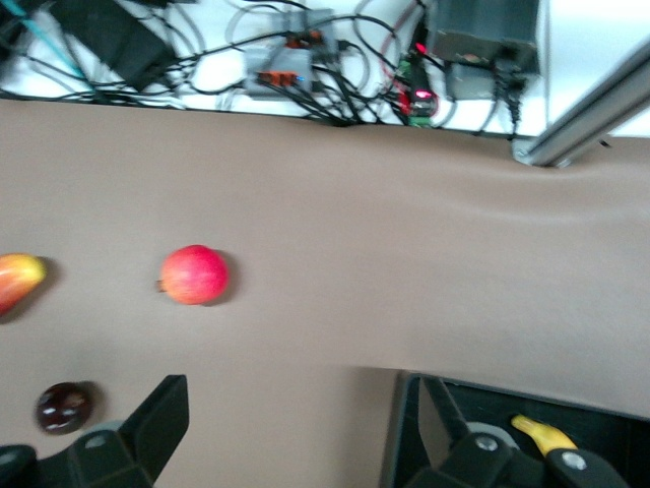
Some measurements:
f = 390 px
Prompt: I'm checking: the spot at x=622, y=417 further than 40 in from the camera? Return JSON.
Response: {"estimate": false}

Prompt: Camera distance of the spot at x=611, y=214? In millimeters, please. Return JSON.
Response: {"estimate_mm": 543}

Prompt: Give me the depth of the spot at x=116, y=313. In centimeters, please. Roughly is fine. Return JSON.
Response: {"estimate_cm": 53}

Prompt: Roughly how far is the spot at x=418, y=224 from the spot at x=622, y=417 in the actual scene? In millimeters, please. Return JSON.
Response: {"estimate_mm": 357}

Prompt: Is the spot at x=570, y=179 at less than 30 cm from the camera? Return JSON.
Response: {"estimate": false}

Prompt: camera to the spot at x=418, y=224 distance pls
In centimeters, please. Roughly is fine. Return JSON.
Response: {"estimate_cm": 54}

